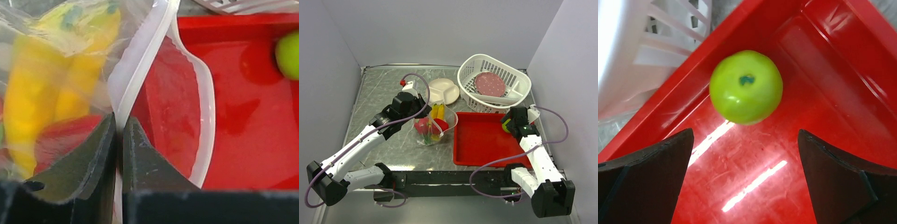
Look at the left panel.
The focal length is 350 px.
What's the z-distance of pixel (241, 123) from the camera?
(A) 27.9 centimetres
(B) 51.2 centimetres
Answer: B
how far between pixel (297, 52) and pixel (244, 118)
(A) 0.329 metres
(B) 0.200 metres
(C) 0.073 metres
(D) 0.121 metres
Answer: D
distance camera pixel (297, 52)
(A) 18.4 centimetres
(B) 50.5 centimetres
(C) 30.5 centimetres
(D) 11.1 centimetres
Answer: B
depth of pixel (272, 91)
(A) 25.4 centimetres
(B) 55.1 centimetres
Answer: B
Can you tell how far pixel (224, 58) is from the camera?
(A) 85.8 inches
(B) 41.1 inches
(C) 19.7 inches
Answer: C
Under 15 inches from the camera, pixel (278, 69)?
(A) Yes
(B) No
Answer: B
